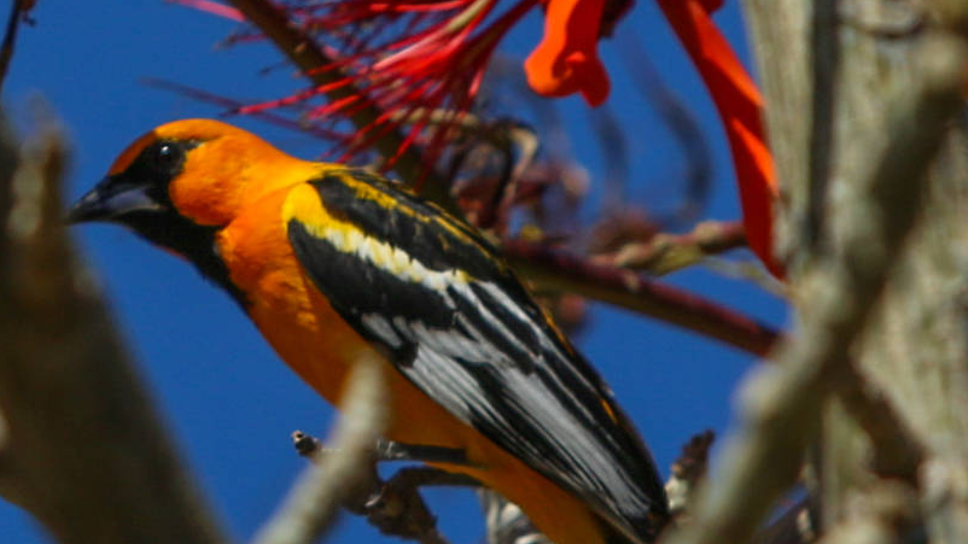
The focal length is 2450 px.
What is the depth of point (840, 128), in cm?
38.7
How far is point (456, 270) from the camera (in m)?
0.618
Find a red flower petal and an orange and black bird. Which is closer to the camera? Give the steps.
Red flower petal: pixel (724, 95), depth ≈ 52.5 cm
Orange and black bird: pixel (401, 314), depth ≈ 60.9 cm
Comparison: 52.5 < 60.9
Closer to the camera: red flower petal
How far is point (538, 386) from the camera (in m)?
0.601
